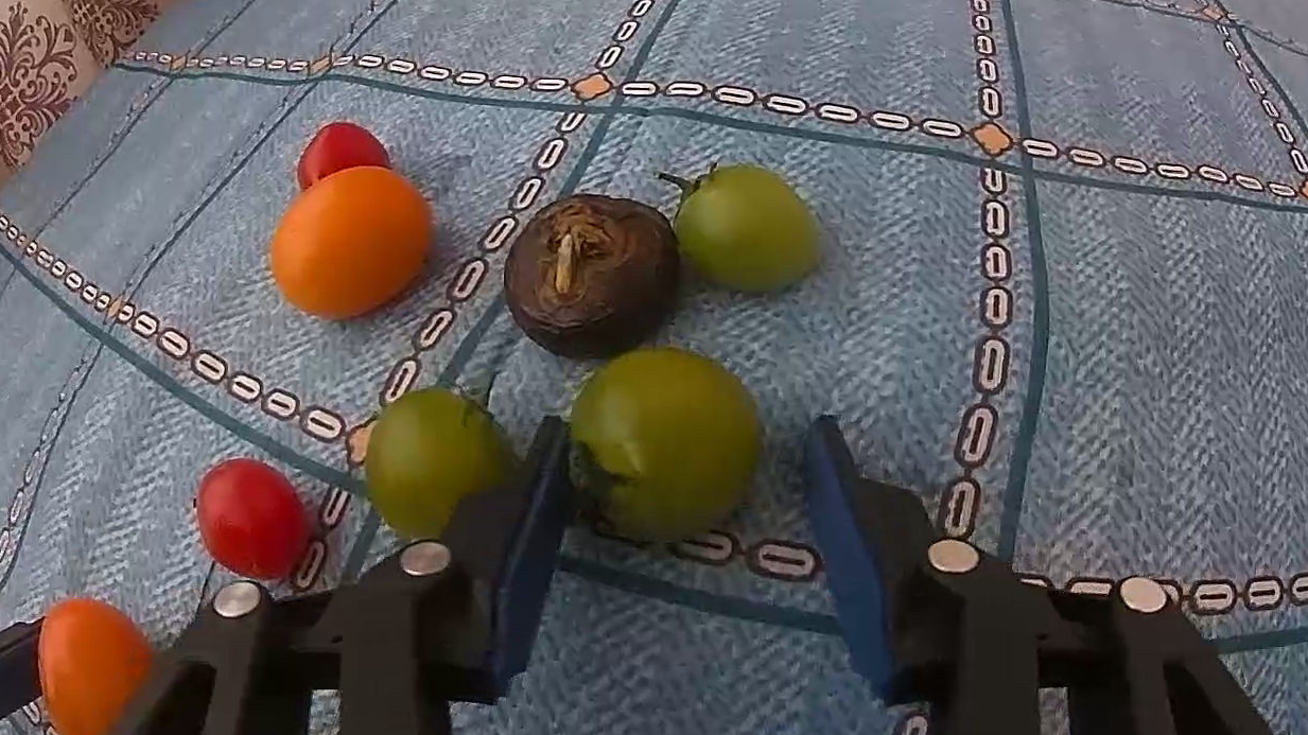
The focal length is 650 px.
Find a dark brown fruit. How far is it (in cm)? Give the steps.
Location: (589, 272)
Edge pixels: (504, 277), (684, 277)
Size in the image = 684 - 504 = 180 px
True size ≈ 3.9 cm
Depth = focal length · true size / size in the image = 650 · 3.9 / 180 = 14.1 cm
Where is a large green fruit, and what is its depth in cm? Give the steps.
Location: (663, 440)
Edge pixels: (626, 352), (710, 530)
Size in the image = √((710 - 626)² + (530 - 352)²) = 197 px
True size ≈ 3.4 cm
Depth = focal length · true size / size in the image = 650 · 3.4 / 197 = 11.2 cm
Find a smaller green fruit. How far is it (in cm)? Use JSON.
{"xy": [431, 456], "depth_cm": 10.7}
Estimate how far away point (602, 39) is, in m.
0.220
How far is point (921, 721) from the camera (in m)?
0.089
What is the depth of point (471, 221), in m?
0.172
